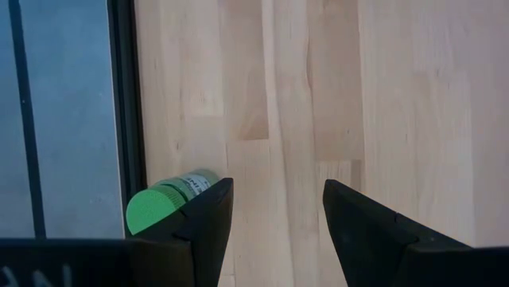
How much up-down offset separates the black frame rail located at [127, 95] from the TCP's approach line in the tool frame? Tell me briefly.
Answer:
9 millimeters up.
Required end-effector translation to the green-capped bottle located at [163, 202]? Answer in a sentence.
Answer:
Move 81 millimeters to the left, 52 millimeters down and 72 millimeters forward.
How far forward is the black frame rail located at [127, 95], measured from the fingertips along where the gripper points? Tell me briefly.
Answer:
202 millimeters.
